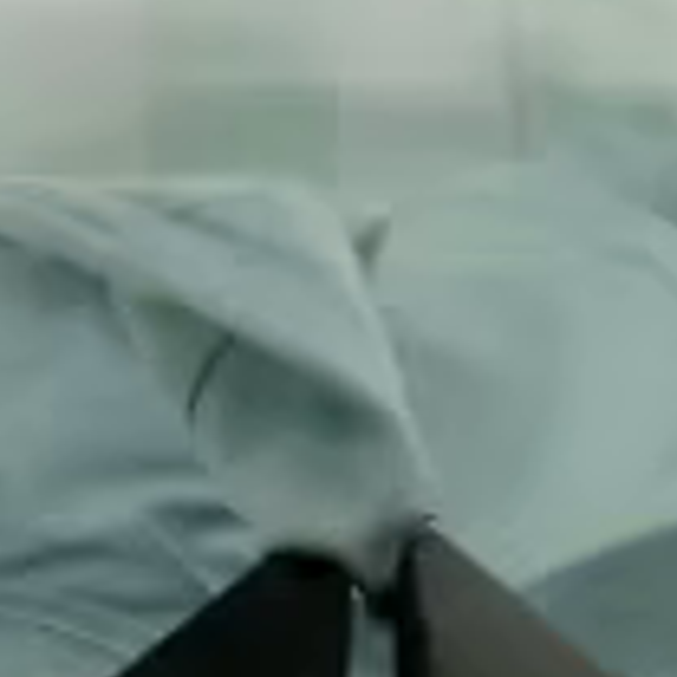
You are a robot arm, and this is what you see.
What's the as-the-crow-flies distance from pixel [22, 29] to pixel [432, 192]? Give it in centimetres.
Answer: Estimated: 8.9 cm.
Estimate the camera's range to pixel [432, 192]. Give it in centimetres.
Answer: Somewhere near 32.5 cm.
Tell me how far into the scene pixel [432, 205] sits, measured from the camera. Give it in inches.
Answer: It's 12.8 in away.
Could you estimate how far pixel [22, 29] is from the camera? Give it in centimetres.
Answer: Somewhere near 31.3 cm.
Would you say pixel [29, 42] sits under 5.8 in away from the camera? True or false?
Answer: False
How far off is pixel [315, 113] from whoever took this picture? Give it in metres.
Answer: Maybe 0.324 m.
